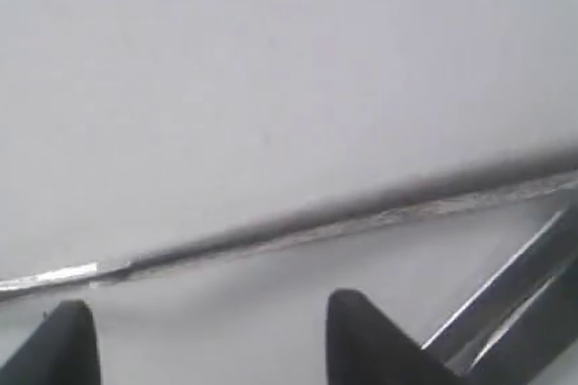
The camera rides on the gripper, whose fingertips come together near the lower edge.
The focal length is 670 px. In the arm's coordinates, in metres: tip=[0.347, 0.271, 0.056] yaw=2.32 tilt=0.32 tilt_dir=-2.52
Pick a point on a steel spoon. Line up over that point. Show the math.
Steel spoon: at (176, 252)
Spot straight below the gripper: (188, 322)
Gap right in the image ≈ -0.003 m
Gap up in the image ≈ 0.018 m
Image right, in the arm's axes = (cos(yaw), sin(yaw)) = (cos(2.32), sin(2.32)) = (-0.681, 0.732)
Image up, in the arm's axes = (-sin(yaw), cos(yaw)) = (-0.732, -0.681)
Move = gap right × image right + gap up × image up = -0.003 × (-0.681, 0.732) + 0.018 × (-0.732, -0.681) = (-0.011, -0.014) m
New position = tip + move = (0.347, 0.271) + (-0.011, -0.014) = (0.336, 0.257) m
Length of the move = √((-0.011)² + (-0.014)²) = 0.018 m
Lined up before moving (within 0.02 m)? 0.018 < 0.02, so yes
